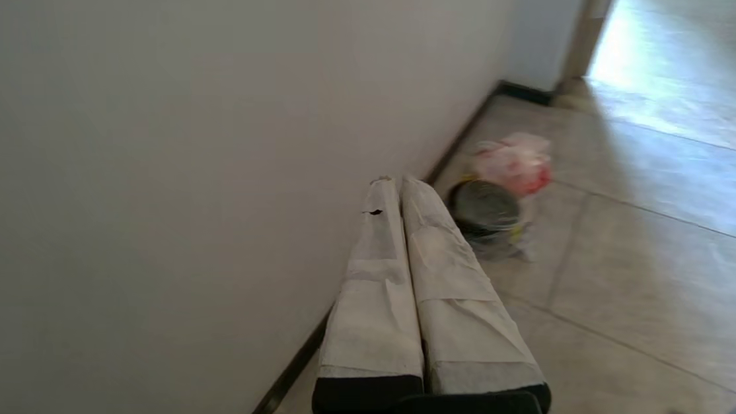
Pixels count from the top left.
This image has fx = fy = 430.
### Which one is less deep in the scene, the spot at pixel (172,24) or the spot at pixel (164,257)? Tell me briefly.
The spot at pixel (172,24) is the nearer one.

### Camera-to-spot at pixel (593,68) range in inches? Tell me briefly.
I'd estimate 62.5 inches.

### How far is the spot at pixel (528,34) away from the spot at pixel (172,24) in inches? Tell me briefly.
My estimate is 48.1 inches.

### Is the spot at pixel (397,15) more than 70 inches from where the picture was taken?
No.

### Need to know how much deeper the spot at pixel (528,34) is than the spot at pixel (127,364). I need it in inches. Tell me briefly.
Roughly 34.8 inches farther from the camera.

